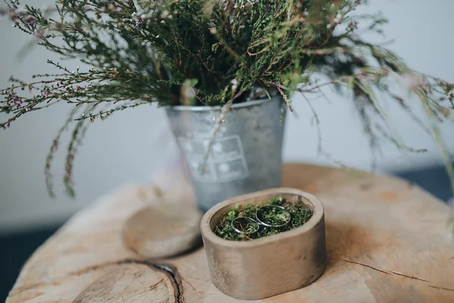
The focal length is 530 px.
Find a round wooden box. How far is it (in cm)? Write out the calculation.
Location: (267, 251)
Edges: (208, 263), (324, 238)
Apparent span = √((324 − 208)² + (263 − 238)²) = 119 px
Real span ≈ 6.9 cm
Distance from the camera = focal length × real span / apparent span = 530 × 6.9 / 119 = 30.7 cm
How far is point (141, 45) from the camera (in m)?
0.370
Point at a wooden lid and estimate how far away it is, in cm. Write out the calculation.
Location: (163, 230)
Edges: (122, 236), (199, 223)
Apparent span = √((199 − 122)² + (236 − 223)²) = 78 px
Real span ≈ 5.8 cm
Distance from the camera = focal length × real span / apparent span = 530 × 5.8 / 78 = 39.4 cm
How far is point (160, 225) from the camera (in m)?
0.411
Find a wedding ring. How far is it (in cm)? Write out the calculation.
Location: (275, 212)
Edges: (256, 214), (290, 217)
Apparent span = √((290 − 256)² + (217 − 214)²) = 34 px
Real span ≈ 2.2 cm
Distance from the camera = focal length × real span / apparent span = 530 × 2.2 / 34 = 34.3 cm
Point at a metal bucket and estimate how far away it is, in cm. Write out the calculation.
Location: (231, 147)
Edges: (184, 154), (282, 141)
Apparent span = √((282 − 184)² + (154 − 141)²) = 99 px
Real span ≈ 7.1 cm
Distance from the camera = focal length × real span / apparent span = 530 × 7.1 / 99 = 38.0 cm
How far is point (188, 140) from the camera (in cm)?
38.2
